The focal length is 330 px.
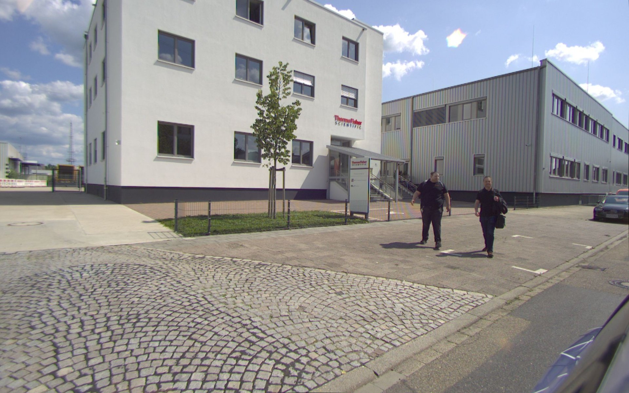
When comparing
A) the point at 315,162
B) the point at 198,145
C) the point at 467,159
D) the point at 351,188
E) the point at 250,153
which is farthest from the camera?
the point at 467,159

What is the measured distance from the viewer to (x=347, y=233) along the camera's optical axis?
31.0ft

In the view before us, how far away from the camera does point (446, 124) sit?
3079 cm

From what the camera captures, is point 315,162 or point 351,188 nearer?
point 351,188

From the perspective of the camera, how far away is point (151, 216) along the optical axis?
453 inches

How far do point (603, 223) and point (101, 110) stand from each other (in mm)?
28491

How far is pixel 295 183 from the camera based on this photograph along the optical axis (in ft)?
72.7

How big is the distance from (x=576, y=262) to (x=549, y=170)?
876 inches

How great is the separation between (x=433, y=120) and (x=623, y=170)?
1405 inches

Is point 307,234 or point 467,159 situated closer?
point 307,234

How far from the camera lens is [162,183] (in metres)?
16.8

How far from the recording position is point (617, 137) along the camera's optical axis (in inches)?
1725

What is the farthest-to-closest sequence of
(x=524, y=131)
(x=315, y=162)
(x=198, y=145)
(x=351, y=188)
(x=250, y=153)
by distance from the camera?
(x=524, y=131) → (x=315, y=162) → (x=250, y=153) → (x=198, y=145) → (x=351, y=188)

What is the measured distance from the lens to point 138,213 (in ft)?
41.0

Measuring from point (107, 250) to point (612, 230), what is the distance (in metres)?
17.4

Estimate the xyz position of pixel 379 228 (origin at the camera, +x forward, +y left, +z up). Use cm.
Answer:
(1072, -228, -113)

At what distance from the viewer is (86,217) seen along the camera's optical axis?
10929 millimetres

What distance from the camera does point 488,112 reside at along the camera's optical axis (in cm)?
2785

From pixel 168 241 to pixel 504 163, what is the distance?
2750 cm

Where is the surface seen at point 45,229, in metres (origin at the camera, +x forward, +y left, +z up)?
(8.60, 7.01, -0.92)

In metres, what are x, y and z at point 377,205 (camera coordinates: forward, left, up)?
(20.07, -4.18, -0.74)

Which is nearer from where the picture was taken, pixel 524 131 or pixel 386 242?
pixel 386 242

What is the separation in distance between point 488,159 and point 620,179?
3452 centimetres
